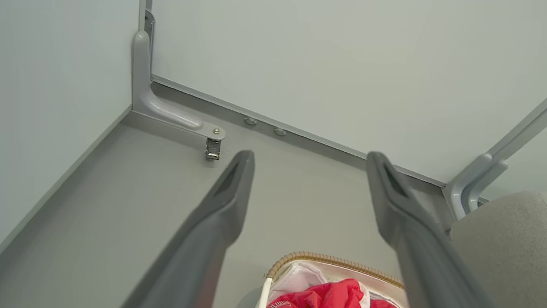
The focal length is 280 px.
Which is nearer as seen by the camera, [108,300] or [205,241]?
[205,241]

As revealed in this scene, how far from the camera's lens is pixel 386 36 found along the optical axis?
2.132ft

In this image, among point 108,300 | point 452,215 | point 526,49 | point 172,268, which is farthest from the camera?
point 452,215

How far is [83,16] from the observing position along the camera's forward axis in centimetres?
43.7

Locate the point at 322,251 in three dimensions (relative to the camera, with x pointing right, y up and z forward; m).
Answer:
(0.121, -0.242, 0.671)

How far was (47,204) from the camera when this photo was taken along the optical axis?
0.573 metres

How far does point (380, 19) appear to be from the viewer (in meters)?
0.631

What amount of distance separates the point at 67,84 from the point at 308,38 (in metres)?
0.497

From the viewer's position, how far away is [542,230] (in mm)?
468

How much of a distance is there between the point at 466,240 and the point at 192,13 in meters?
0.859

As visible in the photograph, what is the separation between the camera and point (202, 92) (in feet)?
2.751

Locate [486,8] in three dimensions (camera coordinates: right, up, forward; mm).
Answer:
(469, 325, 570)

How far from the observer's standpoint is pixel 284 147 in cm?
91.3

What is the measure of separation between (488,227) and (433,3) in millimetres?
516

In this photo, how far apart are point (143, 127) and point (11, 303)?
46.8 cm

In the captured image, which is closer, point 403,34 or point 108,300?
point 108,300

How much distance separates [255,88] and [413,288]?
76.9 centimetres

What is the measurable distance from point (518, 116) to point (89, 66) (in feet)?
3.336

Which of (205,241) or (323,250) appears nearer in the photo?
(205,241)

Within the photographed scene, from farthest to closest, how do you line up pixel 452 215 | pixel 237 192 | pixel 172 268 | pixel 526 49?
pixel 452 215
pixel 526 49
pixel 237 192
pixel 172 268

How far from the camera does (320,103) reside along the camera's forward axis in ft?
2.606

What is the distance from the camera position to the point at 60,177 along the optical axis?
0.515 m

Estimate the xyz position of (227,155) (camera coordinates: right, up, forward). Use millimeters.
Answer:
(-126, -5, 806)
